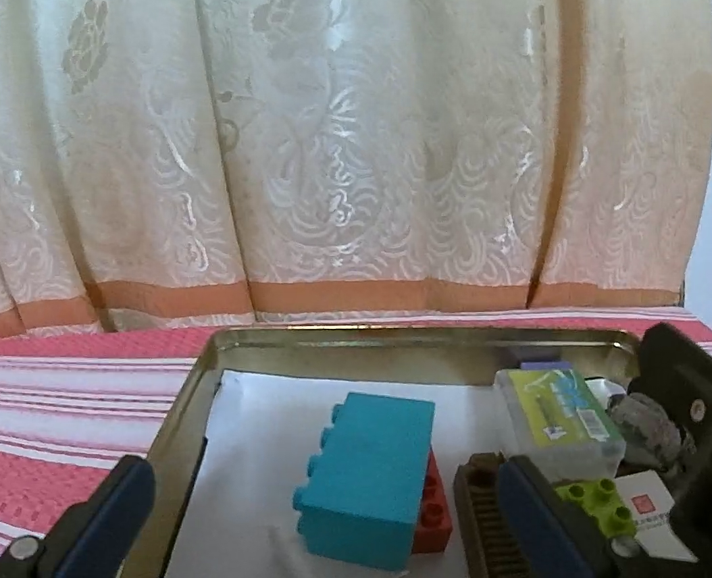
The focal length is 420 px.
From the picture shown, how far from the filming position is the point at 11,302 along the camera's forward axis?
1.004 feet

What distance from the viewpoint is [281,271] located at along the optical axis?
1.165ft

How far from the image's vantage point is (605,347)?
0.837 ft

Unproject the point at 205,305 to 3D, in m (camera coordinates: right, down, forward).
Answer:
(-0.133, 0.013, 0.347)

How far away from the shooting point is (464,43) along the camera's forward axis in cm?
29.2

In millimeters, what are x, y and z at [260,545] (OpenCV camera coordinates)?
(-41, 112, 153)

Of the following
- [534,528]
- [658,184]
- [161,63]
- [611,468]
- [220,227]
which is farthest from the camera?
[658,184]

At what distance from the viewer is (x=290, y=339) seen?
9.58 inches

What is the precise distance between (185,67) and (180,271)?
171 mm

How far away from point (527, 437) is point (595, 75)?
31.0 centimetres

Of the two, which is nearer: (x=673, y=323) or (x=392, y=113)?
(x=392, y=113)

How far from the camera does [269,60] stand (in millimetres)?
278

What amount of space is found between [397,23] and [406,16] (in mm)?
10

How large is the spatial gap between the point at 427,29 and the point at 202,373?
31.4 centimetres

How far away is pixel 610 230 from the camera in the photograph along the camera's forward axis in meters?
0.37

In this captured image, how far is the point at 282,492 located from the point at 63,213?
0.31m

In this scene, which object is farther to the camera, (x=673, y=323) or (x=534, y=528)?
(x=673, y=323)

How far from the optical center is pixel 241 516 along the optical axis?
167 millimetres

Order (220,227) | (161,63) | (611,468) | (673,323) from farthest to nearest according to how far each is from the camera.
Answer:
1. (673,323)
2. (220,227)
3. (161,63)
4. (611,468)

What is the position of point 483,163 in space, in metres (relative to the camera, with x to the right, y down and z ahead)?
(0.111, -0.110, 0.337)

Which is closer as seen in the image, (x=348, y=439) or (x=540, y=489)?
(x=540, y=489)

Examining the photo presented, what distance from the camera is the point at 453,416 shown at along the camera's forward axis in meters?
0.24

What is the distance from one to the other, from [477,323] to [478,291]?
33 millimetres
